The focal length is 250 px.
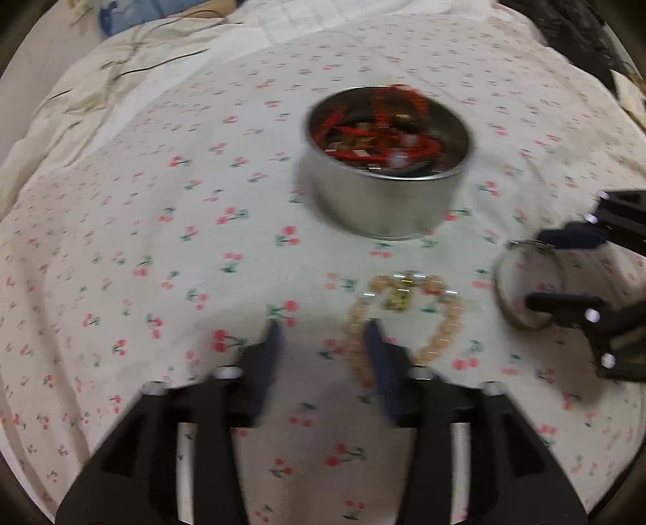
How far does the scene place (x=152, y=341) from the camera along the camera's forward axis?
129 mm

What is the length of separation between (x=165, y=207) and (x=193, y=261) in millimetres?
62

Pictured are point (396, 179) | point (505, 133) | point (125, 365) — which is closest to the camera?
point (396, 179)

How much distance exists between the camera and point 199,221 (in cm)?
15.2

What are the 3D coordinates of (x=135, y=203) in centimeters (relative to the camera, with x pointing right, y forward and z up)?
(-16.0, 16.7, 5.1)

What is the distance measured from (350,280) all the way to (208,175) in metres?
0.137

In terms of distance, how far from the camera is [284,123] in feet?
0.619

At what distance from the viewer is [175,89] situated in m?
0.273

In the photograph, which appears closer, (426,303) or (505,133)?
(426,303)

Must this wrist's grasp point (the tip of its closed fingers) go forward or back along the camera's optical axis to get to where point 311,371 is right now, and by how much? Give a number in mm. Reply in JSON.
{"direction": "back", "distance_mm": 20}

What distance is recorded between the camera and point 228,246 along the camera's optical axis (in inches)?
5.55

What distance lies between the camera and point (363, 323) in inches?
4.57

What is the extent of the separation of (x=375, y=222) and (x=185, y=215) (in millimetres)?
130

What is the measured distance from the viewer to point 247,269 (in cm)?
13.4

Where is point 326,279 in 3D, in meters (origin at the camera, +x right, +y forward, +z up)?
(0.003, 0.127, -0.008)

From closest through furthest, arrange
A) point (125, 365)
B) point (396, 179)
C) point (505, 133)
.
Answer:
point (396, 179) → point (125, 365) → point (505, 133)

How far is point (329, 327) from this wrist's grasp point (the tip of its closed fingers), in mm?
14

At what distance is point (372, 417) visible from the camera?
9.9cm

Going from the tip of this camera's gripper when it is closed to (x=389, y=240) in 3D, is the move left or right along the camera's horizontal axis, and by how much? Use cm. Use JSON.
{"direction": "right", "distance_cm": 3.7}

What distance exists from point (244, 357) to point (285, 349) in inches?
1.27

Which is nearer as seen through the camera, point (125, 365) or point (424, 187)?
point (424, 187)

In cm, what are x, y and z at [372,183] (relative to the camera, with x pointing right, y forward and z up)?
(2.2, 10.4, 3.5)

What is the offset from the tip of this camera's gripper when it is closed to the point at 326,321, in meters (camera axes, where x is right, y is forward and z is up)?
(0.002, -0.012, 0.007)

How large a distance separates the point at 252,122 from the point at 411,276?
18.6 centimetres

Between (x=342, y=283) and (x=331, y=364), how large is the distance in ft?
0.132

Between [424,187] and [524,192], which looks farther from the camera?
[524,192]

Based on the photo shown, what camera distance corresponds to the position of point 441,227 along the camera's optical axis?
0.437 feet
